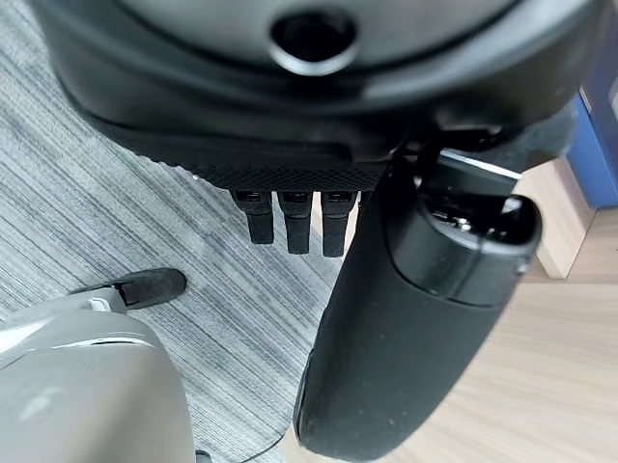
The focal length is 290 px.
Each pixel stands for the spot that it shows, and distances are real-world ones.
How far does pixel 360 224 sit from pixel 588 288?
0.40 meters

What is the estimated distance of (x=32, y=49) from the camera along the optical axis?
0.47 metres

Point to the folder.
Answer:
(599, 145)

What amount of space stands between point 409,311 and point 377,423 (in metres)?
0.04

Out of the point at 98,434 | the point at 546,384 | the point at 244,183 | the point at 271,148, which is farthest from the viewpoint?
the point at 546,384

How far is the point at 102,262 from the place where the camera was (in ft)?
1.69

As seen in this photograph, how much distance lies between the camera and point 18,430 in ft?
0.39

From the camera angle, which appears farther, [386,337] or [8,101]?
[8,101]

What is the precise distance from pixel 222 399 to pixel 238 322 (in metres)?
0.15

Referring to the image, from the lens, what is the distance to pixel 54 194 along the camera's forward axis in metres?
0.49

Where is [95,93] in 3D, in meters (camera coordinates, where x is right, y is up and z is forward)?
(-0.038, 0.025, 0.049)

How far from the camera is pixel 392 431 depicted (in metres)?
0.08

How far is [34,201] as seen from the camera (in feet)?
1.56

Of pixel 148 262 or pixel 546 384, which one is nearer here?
pixel 546 384

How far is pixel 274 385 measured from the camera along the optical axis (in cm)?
64.3

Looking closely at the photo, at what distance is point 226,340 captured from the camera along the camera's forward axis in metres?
0.60

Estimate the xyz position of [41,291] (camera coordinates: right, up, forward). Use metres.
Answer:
(-0.461, -0.081, 0.480)

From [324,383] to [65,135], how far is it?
2.090ft
